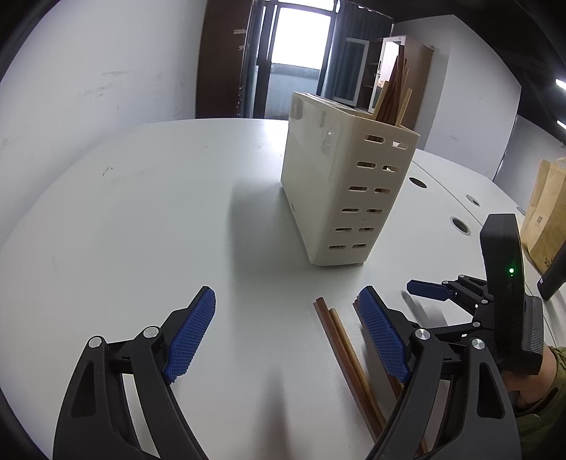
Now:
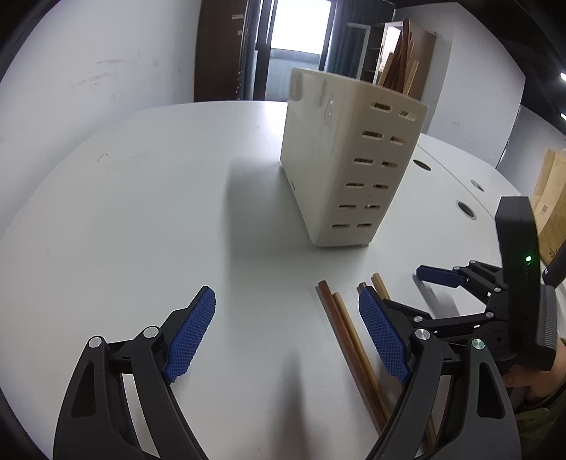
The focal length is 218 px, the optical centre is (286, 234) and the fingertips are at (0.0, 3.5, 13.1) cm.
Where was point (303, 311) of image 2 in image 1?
[302, 326]
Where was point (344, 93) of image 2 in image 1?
[341, 126]
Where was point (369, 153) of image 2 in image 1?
[363, 181]
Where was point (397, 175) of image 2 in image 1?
[389, 200]
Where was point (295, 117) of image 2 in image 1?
[296, 142]
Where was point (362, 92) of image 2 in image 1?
[357, 125]
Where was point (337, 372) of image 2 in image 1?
[333, 380]
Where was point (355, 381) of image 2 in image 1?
[349, 388]
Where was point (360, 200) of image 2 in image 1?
[355, 223]
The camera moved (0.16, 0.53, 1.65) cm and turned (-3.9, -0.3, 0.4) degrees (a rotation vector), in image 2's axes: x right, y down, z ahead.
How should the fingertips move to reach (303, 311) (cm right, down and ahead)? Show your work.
Match in image 1: (302, 326)
Lens distortion: small
With the camera's turn undone = (302, 326) rotated by (3.9, 0.3, -0.4) degrees = (303, 309)
Parallax in y = 309 − 311 = -2 px, too small to triangulate
Depth ≈ 16.3 cm
Right of the camera ≈ 1.4 cm
Down from the camera ≈ 6.0 cm
From the fingertips = (right, down, depth) − fingertips = (1.4, 6.0, 16.3) − (0.0, 3.5, 13.1) = (1.4, 2.5, 3.2) cm
Is that point where the fingertips would close? no
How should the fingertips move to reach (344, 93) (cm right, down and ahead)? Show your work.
Match in image 1: (341, 126)
Lens distortion: too large to triangulate
Depth ≈ 12.4 cm
Right of the camera ≈ 4.0 cm
Down from the camera ≈ -9.7 cm
From the fingertips = (right, down, depth) − fingertips = (4.0, -9.7, 12.4) − (0.0, 3.5, 13.1) = (4.0, -13.2, -0.7) cm
Is that point where the fingertips would close? no
